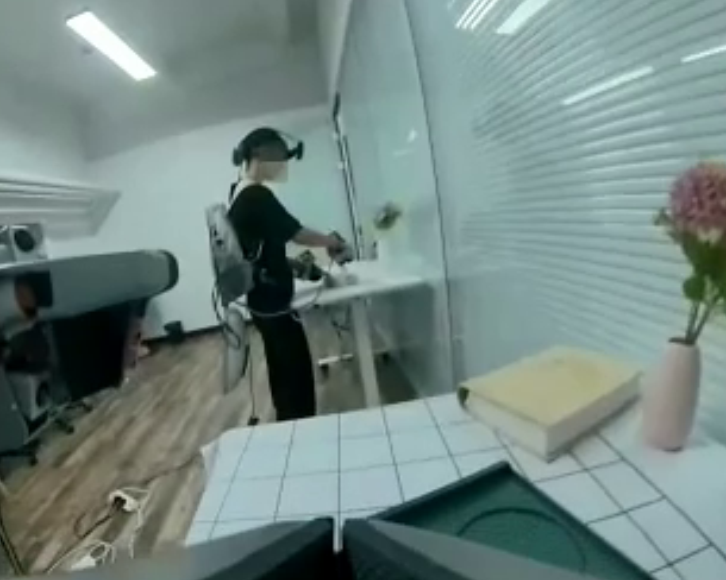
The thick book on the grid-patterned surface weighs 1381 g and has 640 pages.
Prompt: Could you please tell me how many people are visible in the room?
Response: There is one person visible in the room.

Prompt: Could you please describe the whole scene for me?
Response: This is an indoor room with a wood-look floor, white walls and a glass partition with blinds. Someone in dark clothes, wearing a headset and a backpack-like device, stands at a white table. In the foreground, a table with a white grid-patterned cover holds a thick book, a dark green tray and a pink vase with a flower.

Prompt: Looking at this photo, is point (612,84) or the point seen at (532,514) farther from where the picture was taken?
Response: Point (612,84).

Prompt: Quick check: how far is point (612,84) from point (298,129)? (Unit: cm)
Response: Approx. 453.3 cm.

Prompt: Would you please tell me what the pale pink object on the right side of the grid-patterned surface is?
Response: It is a vase.

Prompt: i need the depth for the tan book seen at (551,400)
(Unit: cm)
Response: Approx. 40.3 cm.

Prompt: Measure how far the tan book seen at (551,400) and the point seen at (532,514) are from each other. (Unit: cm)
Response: Approx. 21.6 cm.

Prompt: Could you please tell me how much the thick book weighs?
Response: The thick book weighs 1381 g.

